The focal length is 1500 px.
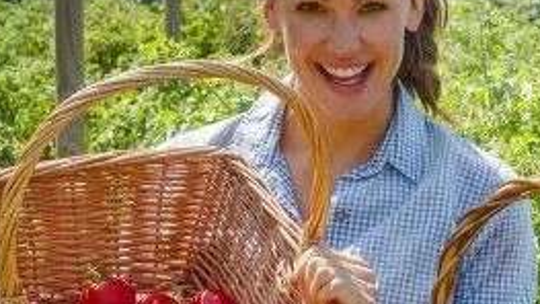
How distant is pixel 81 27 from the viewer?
12.8 feet

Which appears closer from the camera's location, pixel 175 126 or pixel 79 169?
pixel 79 169

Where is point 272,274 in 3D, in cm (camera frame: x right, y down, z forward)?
(0, 18, 216)

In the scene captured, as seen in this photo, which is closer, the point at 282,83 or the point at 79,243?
the point at 282,83

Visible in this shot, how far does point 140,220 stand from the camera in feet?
7.82

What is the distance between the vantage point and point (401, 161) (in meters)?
2.08

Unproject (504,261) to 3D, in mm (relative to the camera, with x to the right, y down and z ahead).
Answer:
(315, 148, 1999)

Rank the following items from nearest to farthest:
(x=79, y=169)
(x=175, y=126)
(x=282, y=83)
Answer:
(x=282, y=83) → (x=79, y=169) → (x=175, y=126)

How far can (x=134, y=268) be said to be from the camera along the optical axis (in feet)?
7.94

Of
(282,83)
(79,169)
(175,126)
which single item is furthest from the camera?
(175,126)

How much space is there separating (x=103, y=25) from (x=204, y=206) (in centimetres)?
989

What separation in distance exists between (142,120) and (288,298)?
2.97 metres

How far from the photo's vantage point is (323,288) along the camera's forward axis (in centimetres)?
186

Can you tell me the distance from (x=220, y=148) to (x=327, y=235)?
24 centimetres

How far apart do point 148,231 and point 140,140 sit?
97.0 inches

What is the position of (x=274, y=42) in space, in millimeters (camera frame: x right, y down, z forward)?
(7, -165, 2275)

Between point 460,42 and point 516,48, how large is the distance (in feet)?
1.44

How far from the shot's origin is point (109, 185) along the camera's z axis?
91.4 inches

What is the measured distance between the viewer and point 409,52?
2.23 m

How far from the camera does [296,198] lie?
7.24 feet

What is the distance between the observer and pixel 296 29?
2.03 m

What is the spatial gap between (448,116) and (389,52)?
0.30m
